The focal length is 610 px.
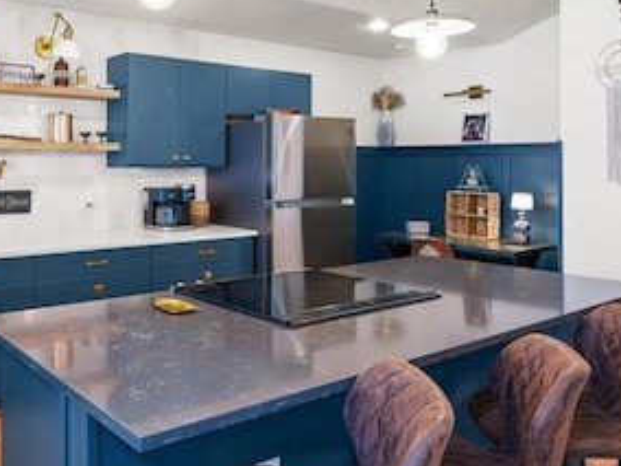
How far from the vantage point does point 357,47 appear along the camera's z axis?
18.4ft

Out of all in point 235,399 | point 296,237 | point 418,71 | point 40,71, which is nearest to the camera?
point 235,399

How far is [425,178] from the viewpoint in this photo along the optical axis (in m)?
5.95

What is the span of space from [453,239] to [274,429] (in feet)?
13.0

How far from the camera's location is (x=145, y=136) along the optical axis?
3.93 metres

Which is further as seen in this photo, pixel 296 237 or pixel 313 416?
pixel 296 237

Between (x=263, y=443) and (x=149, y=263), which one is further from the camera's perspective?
(x=149, y=263)

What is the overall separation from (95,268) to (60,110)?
3.77ft

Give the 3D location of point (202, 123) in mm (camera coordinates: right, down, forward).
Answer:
(-786, -790, 4274)

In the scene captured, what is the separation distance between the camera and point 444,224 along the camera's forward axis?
5804 mm

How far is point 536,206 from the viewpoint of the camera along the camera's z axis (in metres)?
5.35

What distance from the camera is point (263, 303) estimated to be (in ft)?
6.74

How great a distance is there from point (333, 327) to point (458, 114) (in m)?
4.59

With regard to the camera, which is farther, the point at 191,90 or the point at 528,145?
the point at 528,145

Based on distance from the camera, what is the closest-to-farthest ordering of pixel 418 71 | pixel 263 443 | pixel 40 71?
1. pixel 263 443
2. pixel 40 71
3. pixel 418 71

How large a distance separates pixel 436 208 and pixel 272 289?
3.86 metres

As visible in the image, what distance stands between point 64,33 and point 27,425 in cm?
286

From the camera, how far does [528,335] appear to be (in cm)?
187

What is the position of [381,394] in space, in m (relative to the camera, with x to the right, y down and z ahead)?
(0.13, 0.33, 1.42)

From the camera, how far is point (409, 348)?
66.8 inches

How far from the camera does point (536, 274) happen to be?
9.70 feet

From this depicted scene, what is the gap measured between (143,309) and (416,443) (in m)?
1.04

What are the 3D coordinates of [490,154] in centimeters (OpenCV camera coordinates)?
(146, -70, 553)
